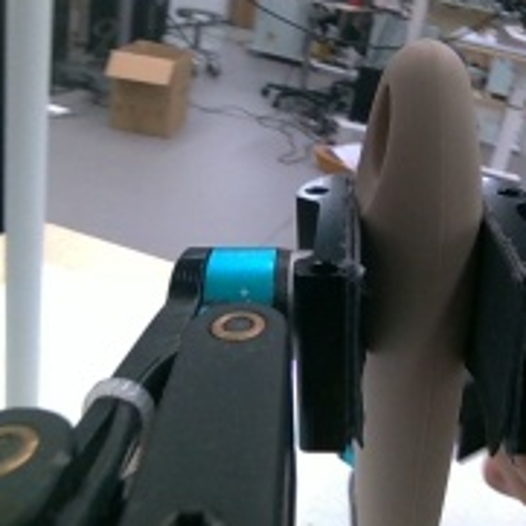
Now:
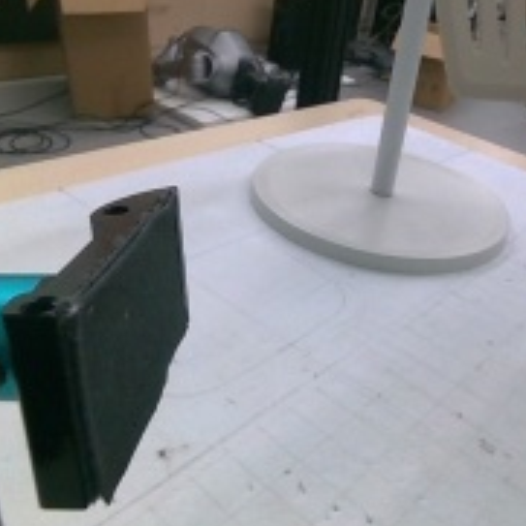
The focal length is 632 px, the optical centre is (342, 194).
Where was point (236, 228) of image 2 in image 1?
out of view
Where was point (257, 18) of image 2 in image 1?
out of view
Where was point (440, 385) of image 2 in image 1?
out of view
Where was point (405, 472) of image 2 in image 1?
out of view
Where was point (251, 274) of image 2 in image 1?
out of view
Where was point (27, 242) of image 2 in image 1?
out of view
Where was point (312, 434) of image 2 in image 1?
out of view
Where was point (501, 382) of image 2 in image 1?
out of view
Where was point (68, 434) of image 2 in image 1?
on the gripper
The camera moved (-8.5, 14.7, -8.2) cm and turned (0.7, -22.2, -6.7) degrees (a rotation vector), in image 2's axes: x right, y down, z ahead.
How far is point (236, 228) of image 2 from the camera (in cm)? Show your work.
In image 1: out of view, so can't triangulate
Depth by eye ≈ 43.9 cm
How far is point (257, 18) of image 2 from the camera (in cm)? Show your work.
In image 1: out of view, so can't triangulate
Depth by eye ≈ 301.8 cm
